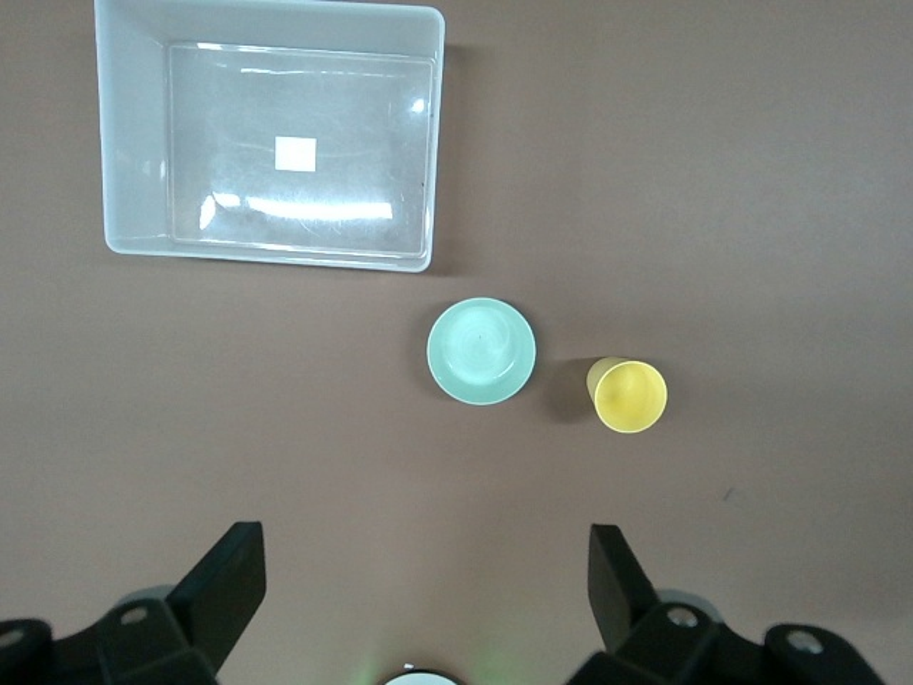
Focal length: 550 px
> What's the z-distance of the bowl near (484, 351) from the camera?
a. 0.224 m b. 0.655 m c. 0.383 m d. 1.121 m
b
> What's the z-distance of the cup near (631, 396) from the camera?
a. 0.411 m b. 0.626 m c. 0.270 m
b
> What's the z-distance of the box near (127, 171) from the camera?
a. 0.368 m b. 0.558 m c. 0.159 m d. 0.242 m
b
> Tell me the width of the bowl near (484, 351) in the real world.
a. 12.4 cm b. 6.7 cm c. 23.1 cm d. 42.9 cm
a
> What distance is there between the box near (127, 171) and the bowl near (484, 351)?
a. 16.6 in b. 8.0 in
a
